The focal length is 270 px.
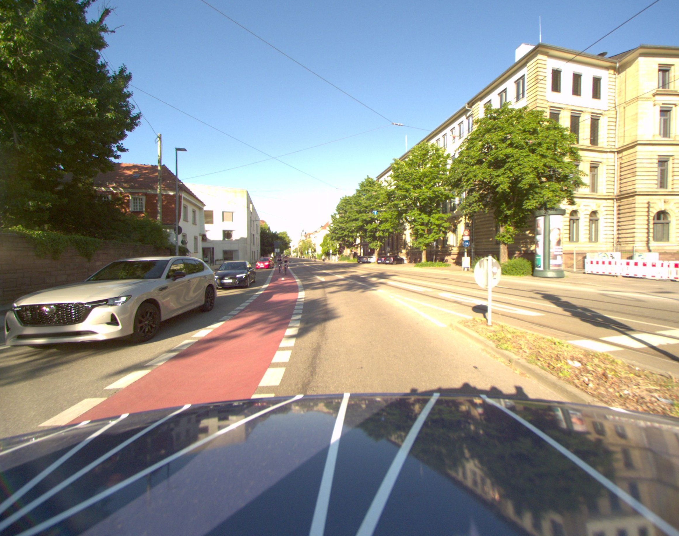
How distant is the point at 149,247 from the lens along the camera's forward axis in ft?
61.1

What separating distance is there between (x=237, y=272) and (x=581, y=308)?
14.0 metres

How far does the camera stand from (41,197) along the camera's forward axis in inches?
452

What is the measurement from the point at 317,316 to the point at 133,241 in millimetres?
17562

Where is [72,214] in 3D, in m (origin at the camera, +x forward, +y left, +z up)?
(14.70, 14.33, 2.89)

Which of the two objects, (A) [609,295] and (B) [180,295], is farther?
(A) [609,295]

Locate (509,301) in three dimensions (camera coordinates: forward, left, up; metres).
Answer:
(8.95, -5.86, -1.14)

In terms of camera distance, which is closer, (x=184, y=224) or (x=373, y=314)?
(x=373, y=314)

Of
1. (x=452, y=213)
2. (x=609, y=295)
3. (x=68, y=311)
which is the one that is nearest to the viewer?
(x=68, y=311)

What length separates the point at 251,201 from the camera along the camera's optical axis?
5462 centimetres

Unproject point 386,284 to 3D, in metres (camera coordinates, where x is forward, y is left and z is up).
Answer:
(14.47, -2.59, -0.91)

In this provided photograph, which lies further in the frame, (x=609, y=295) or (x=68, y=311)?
(x=609, y=295)

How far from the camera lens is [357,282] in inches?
628

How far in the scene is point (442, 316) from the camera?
696 centimetres

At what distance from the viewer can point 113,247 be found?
14.6 m

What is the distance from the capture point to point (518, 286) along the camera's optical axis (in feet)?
44.3

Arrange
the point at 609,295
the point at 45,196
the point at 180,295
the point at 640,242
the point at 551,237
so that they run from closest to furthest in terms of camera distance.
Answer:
the point at 180,295 < the point at 609,295 < the point at 45,196 < the point at 551,237 < the point at 640,242

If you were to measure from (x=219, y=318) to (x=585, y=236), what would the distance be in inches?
1236

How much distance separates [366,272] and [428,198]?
45.0 feet

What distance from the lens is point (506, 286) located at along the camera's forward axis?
43.1ft

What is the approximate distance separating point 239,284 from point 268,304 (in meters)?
4.46

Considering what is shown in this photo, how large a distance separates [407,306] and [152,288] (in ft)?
22.2

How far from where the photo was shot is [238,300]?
10899mm
